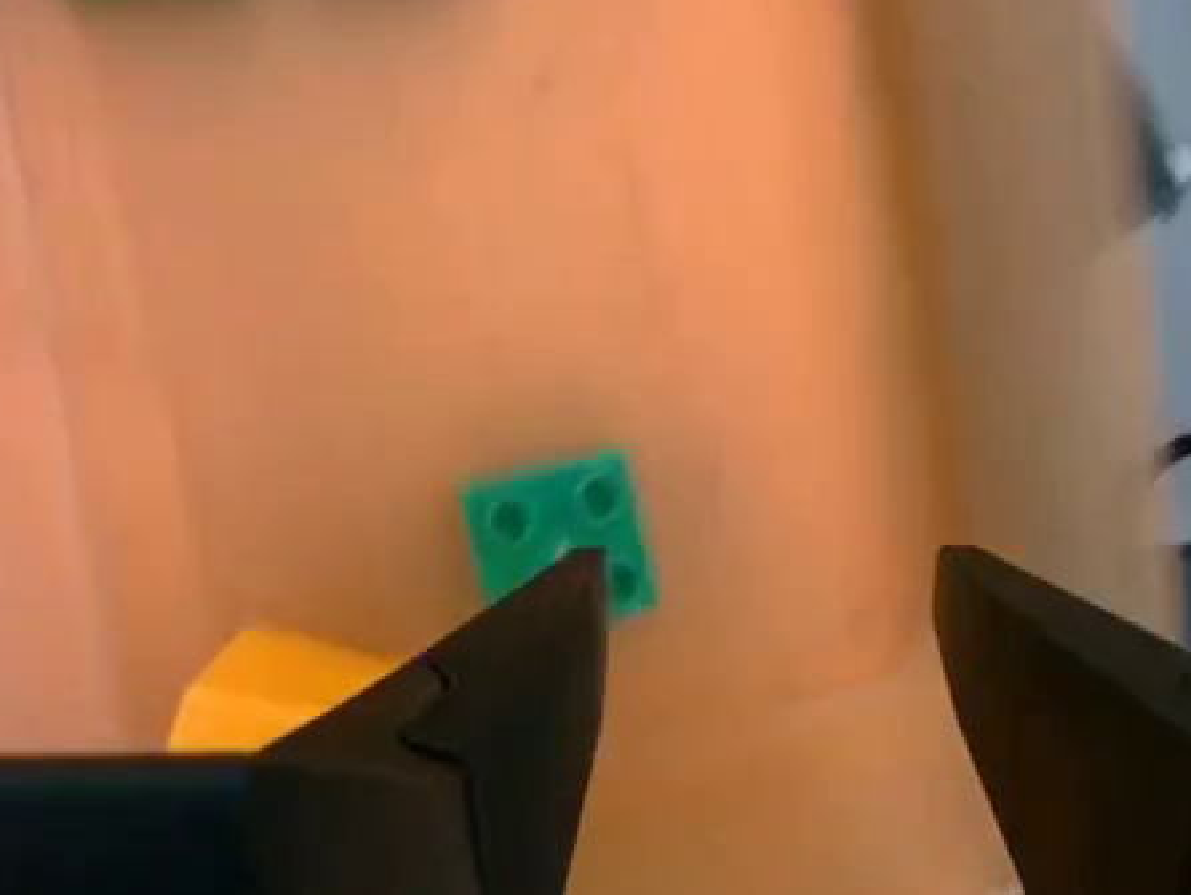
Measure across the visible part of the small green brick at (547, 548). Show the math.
Real size ≈ 2.9 cm
Edges: (479, 563), (641, 528)
Size in pixels = √((641 − 479)² + (563 − 528)²) = 166 px
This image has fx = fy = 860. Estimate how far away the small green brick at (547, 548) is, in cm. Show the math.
Distance = focal length × real size ÷ size in pixels = 860 × 2.9 ÷ 166 = 15.0 cm
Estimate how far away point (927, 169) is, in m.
0.177
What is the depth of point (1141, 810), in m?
0.065
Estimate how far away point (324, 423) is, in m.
0.163
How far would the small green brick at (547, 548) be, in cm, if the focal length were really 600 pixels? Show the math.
Distance = focal length × real size ÷ size in pixels = 600 × 2.9 ÷ 166 = 10.5 cm
